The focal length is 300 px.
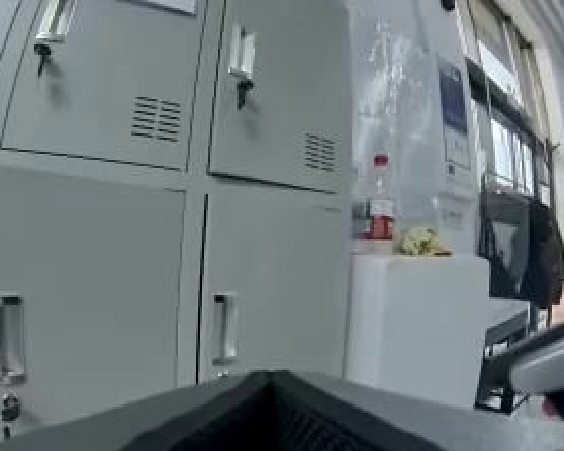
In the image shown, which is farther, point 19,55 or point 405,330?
point 405,330

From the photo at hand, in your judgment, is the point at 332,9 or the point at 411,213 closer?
the point at 332,9

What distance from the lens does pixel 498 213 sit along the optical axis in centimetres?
174.1

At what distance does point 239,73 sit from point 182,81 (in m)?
0.095

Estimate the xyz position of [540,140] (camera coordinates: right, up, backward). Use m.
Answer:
(3.641, 1.179, -3.526)

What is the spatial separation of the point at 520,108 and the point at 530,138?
46.1cm

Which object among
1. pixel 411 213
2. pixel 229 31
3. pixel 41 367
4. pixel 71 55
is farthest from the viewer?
pixel 411 213

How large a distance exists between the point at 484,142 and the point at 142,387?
327.5 cm

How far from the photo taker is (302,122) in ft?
1.768

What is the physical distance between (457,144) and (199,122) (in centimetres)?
173.4

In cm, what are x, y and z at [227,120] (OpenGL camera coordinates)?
(-8.5, 16.6, -46.1)

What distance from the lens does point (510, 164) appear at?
2.990 metres

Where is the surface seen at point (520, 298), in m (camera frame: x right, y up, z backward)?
(1.524, -0.463, -1.666)

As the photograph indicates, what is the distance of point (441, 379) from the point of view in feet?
2.208

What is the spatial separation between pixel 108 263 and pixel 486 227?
6.764ft

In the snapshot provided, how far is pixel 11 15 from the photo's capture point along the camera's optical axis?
29.6 centimetres

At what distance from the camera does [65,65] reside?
0.346 metres

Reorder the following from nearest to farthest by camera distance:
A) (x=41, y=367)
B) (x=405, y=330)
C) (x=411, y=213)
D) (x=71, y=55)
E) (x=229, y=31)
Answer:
(x=41, y=367), (x=71, y=55), (x=229, y=31), (x=405, y=330), (x=411, y=213)

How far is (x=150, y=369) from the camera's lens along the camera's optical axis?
0.387 m

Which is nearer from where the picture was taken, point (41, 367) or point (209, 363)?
point (41, 367)

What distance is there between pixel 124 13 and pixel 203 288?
0.447 meters

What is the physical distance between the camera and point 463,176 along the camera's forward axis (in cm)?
169.1

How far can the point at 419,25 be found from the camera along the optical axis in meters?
1.612
